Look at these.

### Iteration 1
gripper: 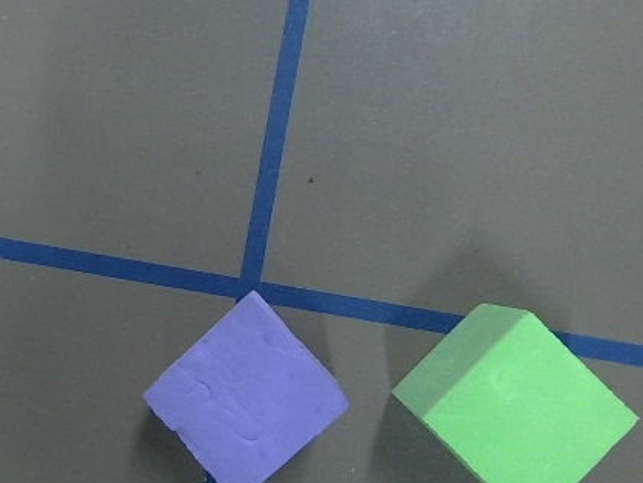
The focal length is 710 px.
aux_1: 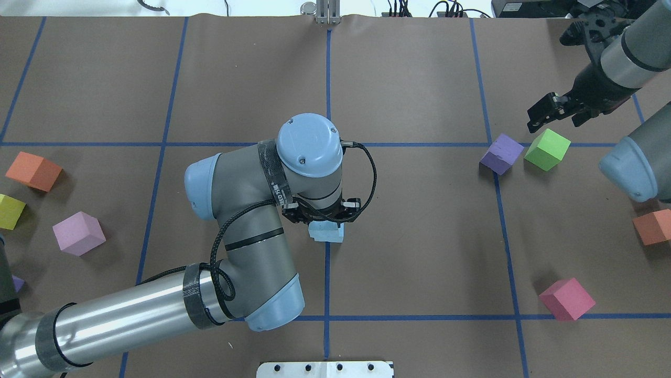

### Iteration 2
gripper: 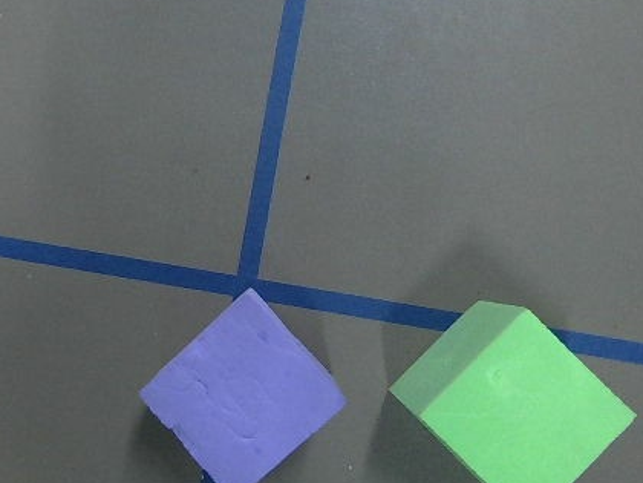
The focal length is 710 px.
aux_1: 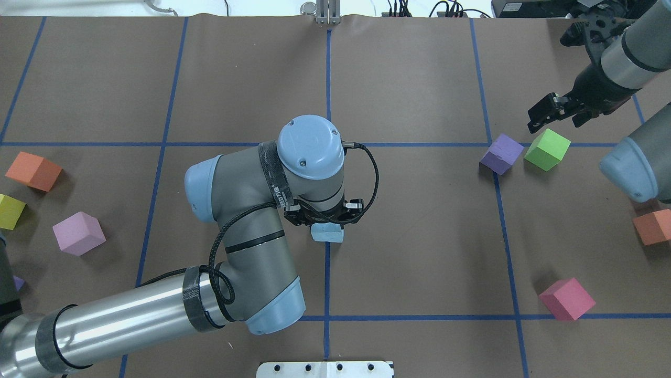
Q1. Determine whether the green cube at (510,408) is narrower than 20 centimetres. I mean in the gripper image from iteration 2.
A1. Yes.

